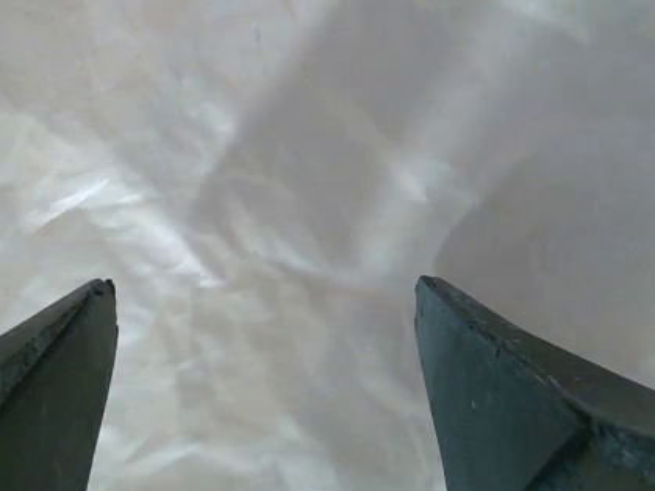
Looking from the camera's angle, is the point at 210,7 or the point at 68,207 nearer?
the point at 210,7

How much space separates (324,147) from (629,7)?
80 millimetres

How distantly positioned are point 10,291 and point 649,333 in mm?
195

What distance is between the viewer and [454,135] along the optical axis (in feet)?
0.550

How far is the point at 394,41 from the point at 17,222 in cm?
14.0

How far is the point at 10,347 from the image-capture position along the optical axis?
0.097m

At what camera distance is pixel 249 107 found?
0.183m

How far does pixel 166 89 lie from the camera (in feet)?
0.625

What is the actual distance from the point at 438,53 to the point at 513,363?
0.087 m

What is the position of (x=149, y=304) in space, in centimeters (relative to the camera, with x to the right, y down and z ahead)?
(-5.7, 1.8, 21.1)

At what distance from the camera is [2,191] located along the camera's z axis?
0.717 feet

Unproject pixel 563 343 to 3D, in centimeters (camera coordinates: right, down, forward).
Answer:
(6.1, 2.5, 18.4)

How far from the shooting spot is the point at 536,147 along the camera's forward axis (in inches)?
6.22

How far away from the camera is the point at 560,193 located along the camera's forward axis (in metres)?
0.161

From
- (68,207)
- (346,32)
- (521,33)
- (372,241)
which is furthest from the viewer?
(68,207)

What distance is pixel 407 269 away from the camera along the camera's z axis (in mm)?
189

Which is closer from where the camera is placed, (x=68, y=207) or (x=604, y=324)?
(x=604, y=324)

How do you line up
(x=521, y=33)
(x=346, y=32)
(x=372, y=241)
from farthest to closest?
(x=372, y=241)
(x=346, y=32)
(x=521, y=33)

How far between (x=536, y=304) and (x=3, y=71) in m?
0.177

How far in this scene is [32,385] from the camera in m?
0.093

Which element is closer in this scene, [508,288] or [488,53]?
[488,53]

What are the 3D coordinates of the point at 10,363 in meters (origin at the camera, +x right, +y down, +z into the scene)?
(-0.044, 0.016, 0.091)

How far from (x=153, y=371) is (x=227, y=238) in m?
0.052
